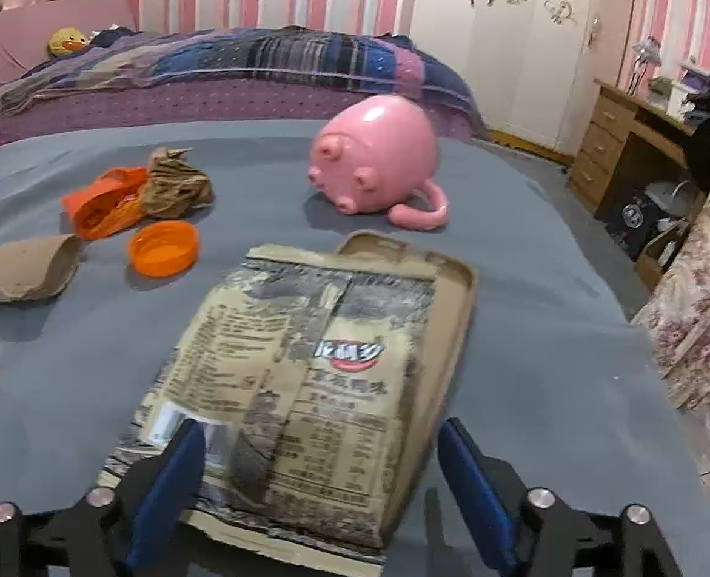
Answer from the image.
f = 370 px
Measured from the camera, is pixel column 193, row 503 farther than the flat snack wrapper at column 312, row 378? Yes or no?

No.

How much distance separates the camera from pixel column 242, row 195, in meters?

0.252 m, roughly.

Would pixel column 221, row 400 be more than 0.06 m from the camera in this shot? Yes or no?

Yes.

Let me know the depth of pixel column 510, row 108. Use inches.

Maybe 87.0 in.

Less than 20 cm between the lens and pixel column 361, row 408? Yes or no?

Yes.

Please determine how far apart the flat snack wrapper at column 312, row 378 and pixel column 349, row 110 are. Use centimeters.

19.6 cm

